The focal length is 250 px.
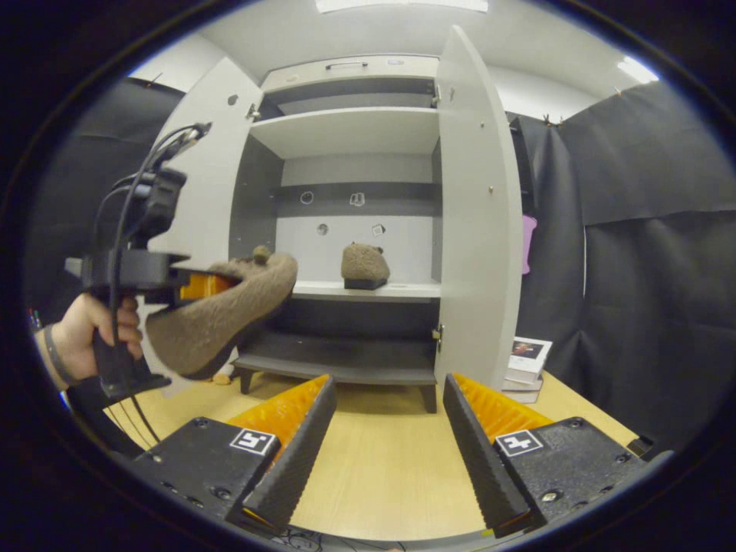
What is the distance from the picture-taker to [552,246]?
0.82 metres

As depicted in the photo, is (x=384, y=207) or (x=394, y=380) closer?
(x=394, y=380)

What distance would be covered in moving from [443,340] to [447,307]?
0.07 metres

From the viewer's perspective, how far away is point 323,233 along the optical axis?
0.73 meters

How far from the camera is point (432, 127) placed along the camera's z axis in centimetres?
48.2

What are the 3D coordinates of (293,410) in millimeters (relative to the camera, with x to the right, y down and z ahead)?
(-39, 75, 101)

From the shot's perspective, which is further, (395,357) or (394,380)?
(395,357)

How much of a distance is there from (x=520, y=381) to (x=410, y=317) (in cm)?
37.7

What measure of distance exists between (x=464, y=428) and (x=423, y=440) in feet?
1.27

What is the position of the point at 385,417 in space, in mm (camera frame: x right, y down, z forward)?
(30, 346, 448)

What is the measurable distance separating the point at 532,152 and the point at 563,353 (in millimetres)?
1086

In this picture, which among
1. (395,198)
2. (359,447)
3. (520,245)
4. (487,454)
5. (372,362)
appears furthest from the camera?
(395,198)

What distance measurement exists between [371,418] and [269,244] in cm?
60.7

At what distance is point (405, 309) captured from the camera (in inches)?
27.48

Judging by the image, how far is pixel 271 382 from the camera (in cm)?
58.7

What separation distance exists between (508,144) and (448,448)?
1.720ft

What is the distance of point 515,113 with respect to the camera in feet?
2.65

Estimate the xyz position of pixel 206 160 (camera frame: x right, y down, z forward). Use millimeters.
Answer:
(-328, -260, 356)

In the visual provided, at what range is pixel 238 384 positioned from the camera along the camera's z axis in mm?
552

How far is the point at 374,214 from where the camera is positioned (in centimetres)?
70.9

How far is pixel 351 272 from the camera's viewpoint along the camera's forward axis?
416mm

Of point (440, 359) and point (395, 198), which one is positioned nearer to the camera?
point (440, 359)

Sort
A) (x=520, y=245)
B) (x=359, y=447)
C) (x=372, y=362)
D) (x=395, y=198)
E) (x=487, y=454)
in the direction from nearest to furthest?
(x=487, y=454)
(x=520, y=245)
(x=359, y=447)
(x=372, y=362)
(x=395, y=198)
